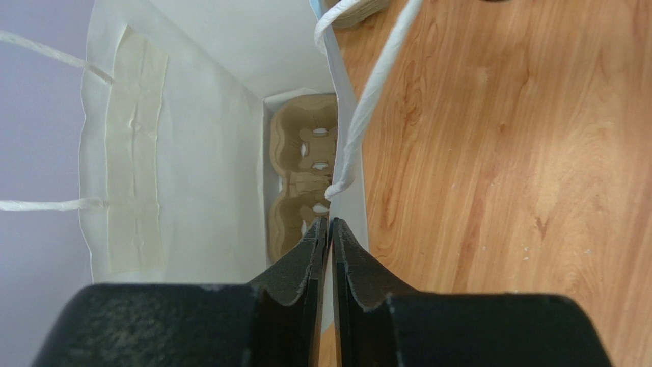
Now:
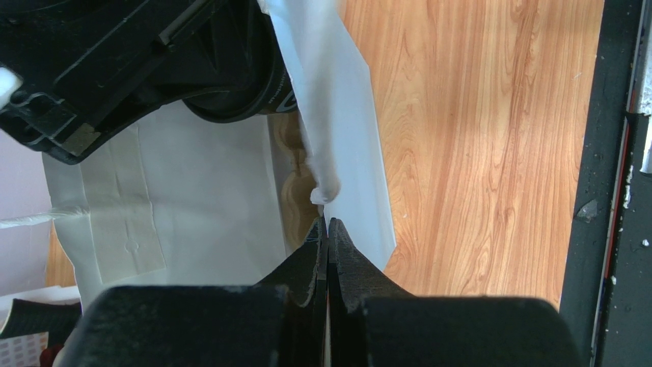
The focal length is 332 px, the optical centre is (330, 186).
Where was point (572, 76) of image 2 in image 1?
out of view
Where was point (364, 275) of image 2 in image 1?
on the gripper
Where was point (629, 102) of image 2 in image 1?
out of view
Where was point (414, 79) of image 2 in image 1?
[610, 101]
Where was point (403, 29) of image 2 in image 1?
[600, 46]
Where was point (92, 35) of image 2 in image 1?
moved
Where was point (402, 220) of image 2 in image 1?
[583, 256]
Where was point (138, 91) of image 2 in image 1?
moved
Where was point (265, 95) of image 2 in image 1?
moved
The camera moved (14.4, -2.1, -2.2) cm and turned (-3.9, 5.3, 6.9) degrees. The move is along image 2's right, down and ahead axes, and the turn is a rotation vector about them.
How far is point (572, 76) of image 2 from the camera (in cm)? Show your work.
In image 1: out of view, so can't triangulate
Depth by eye ~ 32.4 cm
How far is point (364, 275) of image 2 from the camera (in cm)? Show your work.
In image 1: it moves with the camera, so can't triangulate
Depth by eye ~ 8.4 cm
